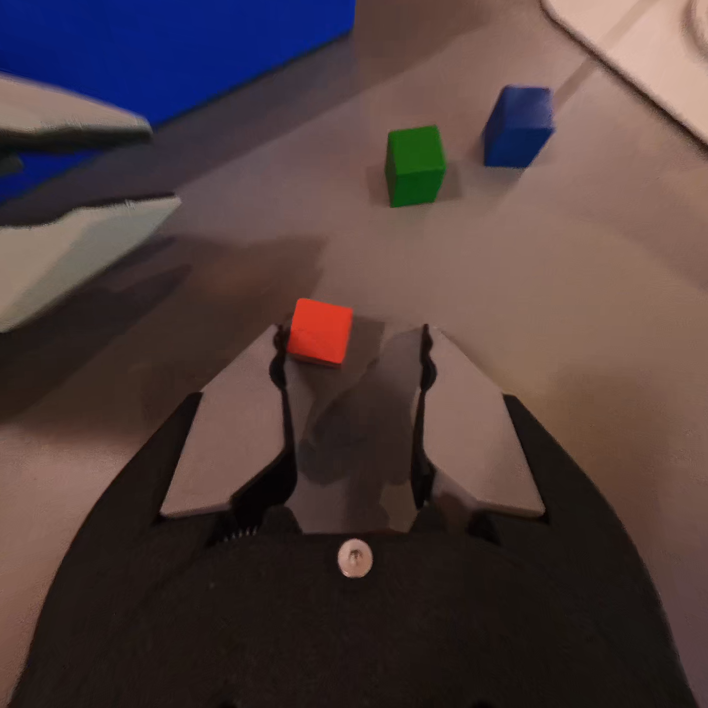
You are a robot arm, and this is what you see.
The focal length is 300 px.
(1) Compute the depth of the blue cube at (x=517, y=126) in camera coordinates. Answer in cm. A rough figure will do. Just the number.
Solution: 15
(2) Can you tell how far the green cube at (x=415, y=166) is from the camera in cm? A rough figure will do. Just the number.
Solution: 14
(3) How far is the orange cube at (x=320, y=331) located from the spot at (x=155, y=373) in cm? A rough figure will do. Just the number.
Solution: 9
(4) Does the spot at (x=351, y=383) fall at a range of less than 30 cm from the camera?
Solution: yep
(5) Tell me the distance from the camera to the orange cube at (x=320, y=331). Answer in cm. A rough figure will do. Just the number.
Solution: 13
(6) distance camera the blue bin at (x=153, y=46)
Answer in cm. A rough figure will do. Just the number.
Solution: 14
